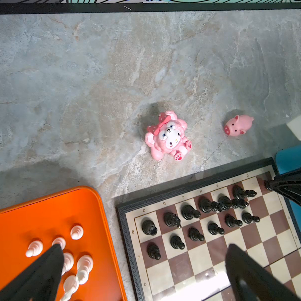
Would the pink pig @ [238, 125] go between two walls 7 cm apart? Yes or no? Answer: Yes
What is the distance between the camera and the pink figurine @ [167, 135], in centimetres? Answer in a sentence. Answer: Measured from the camera, the pink figurine @ [167, 135] is 23.8 cm away.
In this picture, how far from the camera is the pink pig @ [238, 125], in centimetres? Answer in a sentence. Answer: Along the camera's viewing axis, the pink pig @ [238, 125] is 28.9 cm out.
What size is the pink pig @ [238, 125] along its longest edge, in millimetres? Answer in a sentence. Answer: The object referred to as the pink pig @ [238, 125] is roughly 47 mm long.
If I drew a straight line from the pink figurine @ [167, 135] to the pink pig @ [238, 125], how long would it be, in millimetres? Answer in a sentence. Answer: The pink pig @ [238, 125] lies at a distance from the pink figurine @ [167, 135] of about 140 mm.
